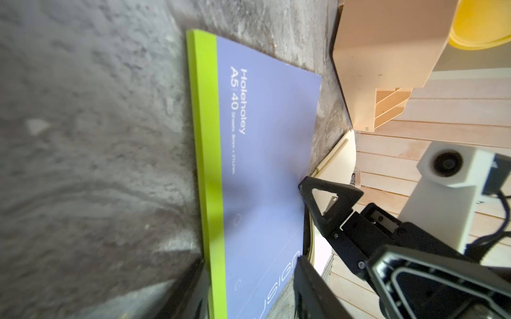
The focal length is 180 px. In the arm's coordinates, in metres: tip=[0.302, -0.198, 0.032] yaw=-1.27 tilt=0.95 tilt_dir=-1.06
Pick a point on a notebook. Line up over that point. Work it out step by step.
Notebook: pixel (262, 165)
Going straight down, the gripper lands at: (225, 248)
Offset right in the image ≈ 0.037 m
Offset up in the image ≈ 0.039 m
Image right, in the arm's axes = (cos(yaw), sin(yaw)) = (cos(-1.27), sin(-1.27)) = (0.296, -0.955)
Image up, in the arm's axes = (-sin(yaw), cos(yaw)) = (0.955, 0.296)
Move = offset right · image right + offset up · image up = 0.037 · (0.296, -0.955) + 0.039 · (0.955, 0.296) = (0.048, -0.024) m
Target = tip + move = (0.302, -0.198) + (0.048, -0.024) = (0.350, -0.222) m
Distance to move = √(0.048² + (-0.024)²) = 0.054 m
Lined up before moving (within 0.02 m)? 0.054 ≥ 0.02, so no
